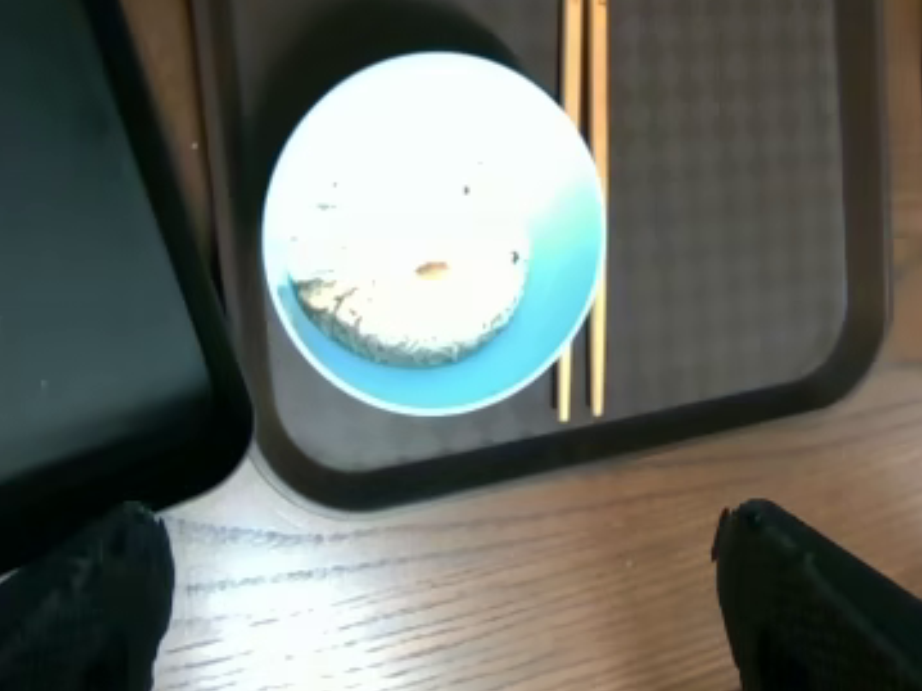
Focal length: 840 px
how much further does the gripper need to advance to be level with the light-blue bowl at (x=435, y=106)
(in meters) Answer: 0.214 m.
